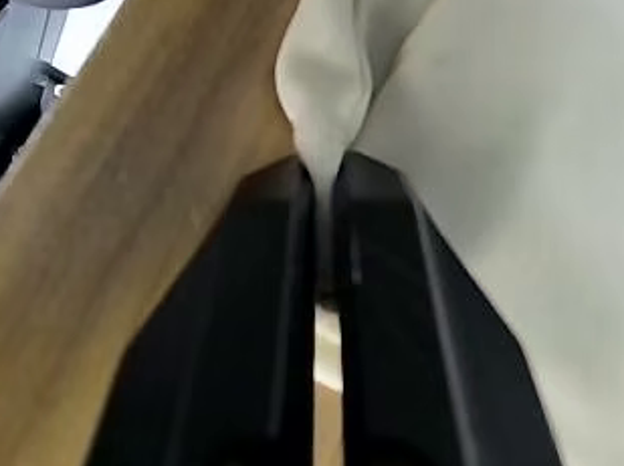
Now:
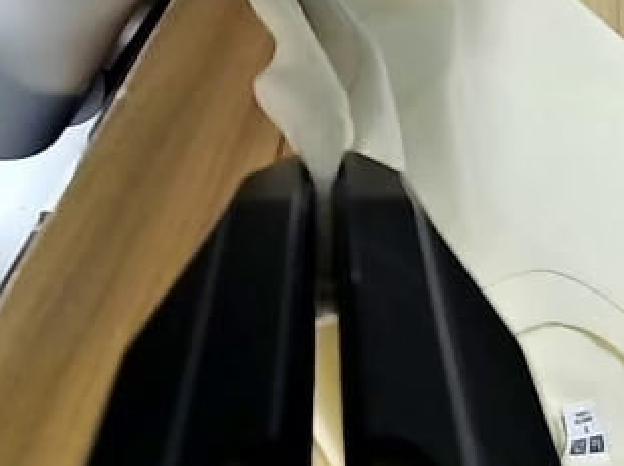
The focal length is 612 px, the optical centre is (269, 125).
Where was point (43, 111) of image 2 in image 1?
out of view
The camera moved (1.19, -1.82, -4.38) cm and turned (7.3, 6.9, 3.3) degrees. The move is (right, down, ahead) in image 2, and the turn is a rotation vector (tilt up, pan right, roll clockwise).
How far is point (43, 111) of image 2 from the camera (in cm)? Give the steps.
Same point in image 1: out of view, so can't triangulate
Estimated depth ~ 16.9 cm
